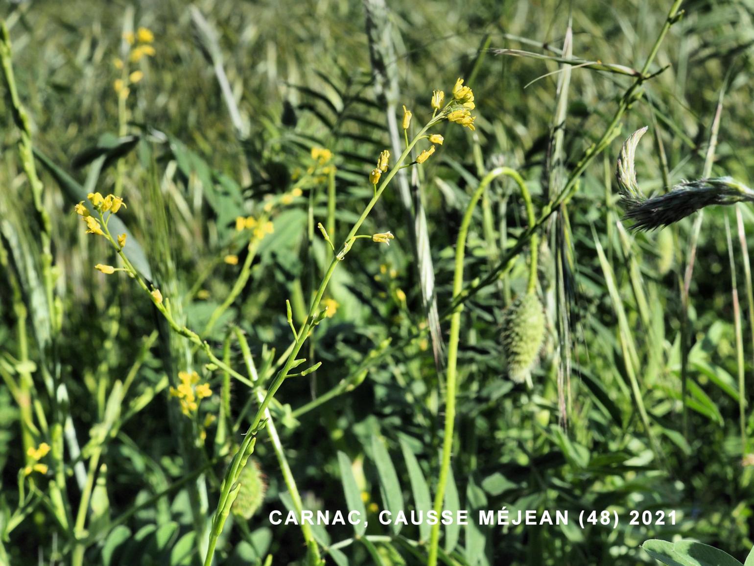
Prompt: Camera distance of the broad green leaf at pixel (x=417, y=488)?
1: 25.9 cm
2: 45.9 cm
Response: 1

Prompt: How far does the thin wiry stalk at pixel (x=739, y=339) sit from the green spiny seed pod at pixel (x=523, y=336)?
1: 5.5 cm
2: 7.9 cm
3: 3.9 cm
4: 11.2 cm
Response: 1

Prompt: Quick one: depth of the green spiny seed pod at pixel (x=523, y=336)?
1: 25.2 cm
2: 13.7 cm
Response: 1

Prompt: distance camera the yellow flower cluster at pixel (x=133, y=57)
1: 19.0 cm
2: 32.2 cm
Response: 2

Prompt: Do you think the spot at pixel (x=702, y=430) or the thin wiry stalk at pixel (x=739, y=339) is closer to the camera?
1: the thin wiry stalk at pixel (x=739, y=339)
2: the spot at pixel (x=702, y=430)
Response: 1

